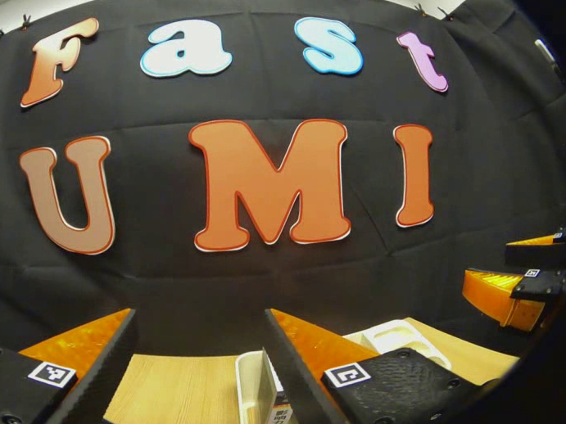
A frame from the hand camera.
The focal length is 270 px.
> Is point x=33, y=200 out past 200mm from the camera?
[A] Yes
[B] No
A
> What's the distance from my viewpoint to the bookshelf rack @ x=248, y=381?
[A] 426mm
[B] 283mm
A
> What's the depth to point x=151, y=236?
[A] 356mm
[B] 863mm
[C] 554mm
C
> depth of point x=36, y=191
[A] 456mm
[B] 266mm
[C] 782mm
A
